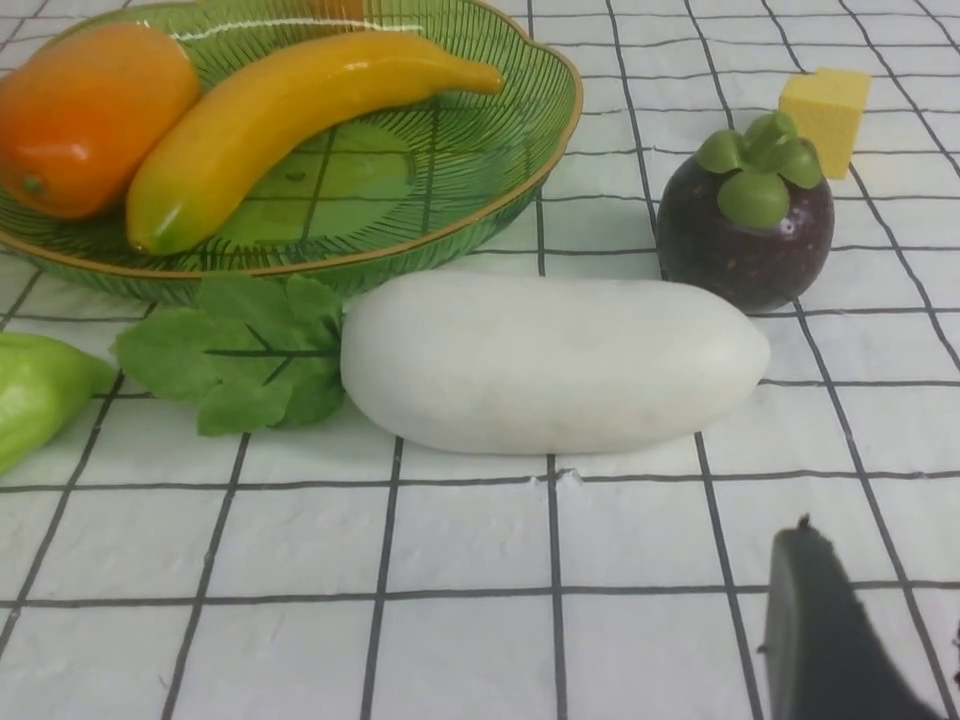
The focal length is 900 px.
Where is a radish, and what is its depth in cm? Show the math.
Pixel: (553, 361)
Opposite edges: (116, 344), (761, 376)
Span in the image = √((761 − 116)² + (376 − 344)²) = 646 px
Physical span ≈ 20.0 cm
Distance from the camera = focal length × physical span / span in the image = 900 × 20.0 / 646 = 27.9 cm
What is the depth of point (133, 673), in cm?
23.1
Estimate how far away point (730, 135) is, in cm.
31.6
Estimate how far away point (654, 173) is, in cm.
41.5
